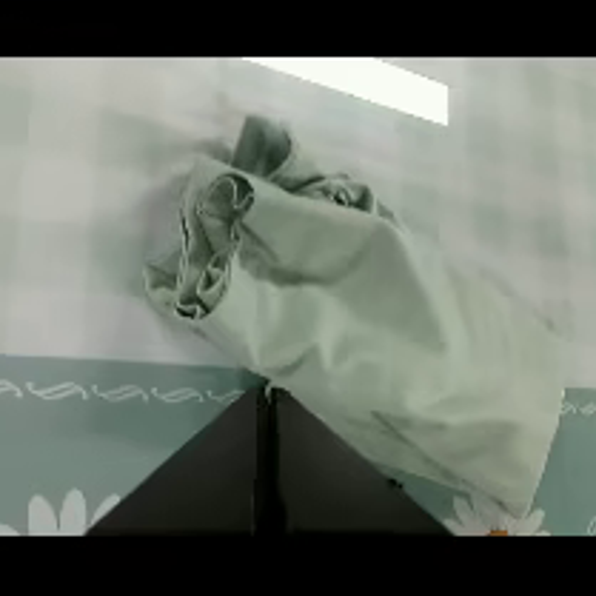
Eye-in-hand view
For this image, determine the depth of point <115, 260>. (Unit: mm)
Relative to the camera, point <115, 260> sits at a depth of 396 millimetres.
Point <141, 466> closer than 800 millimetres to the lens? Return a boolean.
true
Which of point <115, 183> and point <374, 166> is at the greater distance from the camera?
Depth comparison of point <115, 183> and point <374, 166>: the farther is point <374, 166>.
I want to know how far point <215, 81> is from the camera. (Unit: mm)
Point <215, 81> has a depth from the camera of 457 millimetres.
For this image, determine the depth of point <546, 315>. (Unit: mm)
The z-distance from the camera to point <546, 315> is 586 millimetres.
